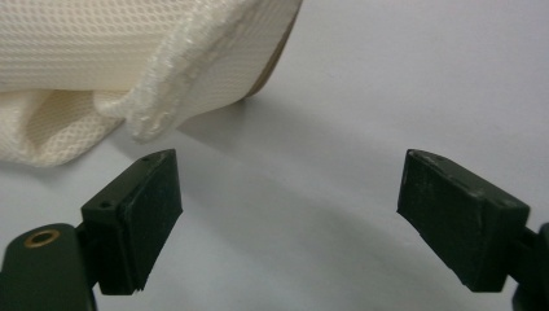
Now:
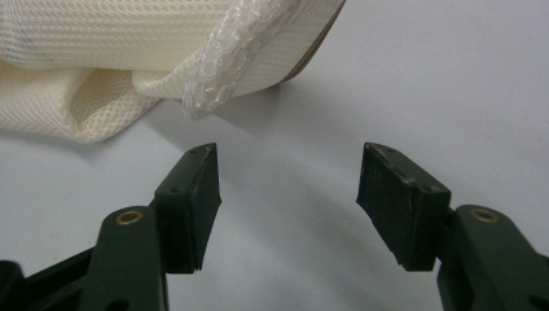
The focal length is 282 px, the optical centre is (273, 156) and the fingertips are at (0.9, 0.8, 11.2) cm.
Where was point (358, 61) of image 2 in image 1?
[321, 74]
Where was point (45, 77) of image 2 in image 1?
out of view
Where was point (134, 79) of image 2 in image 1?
[95, 99]
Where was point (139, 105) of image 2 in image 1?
[102, 126]
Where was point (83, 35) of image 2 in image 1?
[36, 57]
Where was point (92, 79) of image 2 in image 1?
[52, 100]
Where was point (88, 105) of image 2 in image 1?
[48, 127]
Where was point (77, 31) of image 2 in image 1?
[29, 53]
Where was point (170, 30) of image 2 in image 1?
[128, 50]
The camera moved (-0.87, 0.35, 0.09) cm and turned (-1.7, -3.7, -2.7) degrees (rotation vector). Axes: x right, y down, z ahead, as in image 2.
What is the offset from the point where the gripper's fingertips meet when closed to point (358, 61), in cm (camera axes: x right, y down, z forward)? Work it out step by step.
In image 1: (321, 74)
Lens distortion: small
With the camera's turn undone = (321, 74) rotated by (1.7, 3.7, 2.7) degrees = (345, 66)
Parallax in x = 345 − 358 = -13 px
Pixels from centre = 345 − 273 = 72 px
Depth = (focal length × move right − pixels from centre × move ahead) / parallax = (282 × (-0.87) − 72 × 0.09) / (-13) = (-245.34 − 6.48) / (-13) = -251.82 / (-13) = 19.4 cm
Right of the camera = (x − centre x) × depth / focal length = (358 − 273) × 19.4 / 282 = 5.8 cm
Down from the camera = (y − centre y) × depth / focal length = (61 − 156) × 19.4 / 282 = -6.5 cm
Offset = (right, down, depth) − fingertips = (5.8, -6.5, 19.4) − (0.9, 0.8, 11.2) = (4.9, -7.3, 8.2) cm
Is that point where the fingertips would close? no
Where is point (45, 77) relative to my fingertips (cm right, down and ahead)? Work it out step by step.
In image 1: out of view, so can't triangulate
Depth ≈ 18.8 cm
Right of the camera = (x − centre x) × depth / focal length = (45 − 273) × 18.8 / 282 = -15.2 cm
Down from the camera = (y − centre y) × depth / focal length = (77 − 156) × 18.8 / 282 = -5.3 cm
Offset = (right, down, depth) − fingertips = (-15.2, -5.3, 18.8) − (0.9, 0.8, 11.2) = (-16.1, -6.1, 7.6) cm
Is that point where the fingertips would close? no
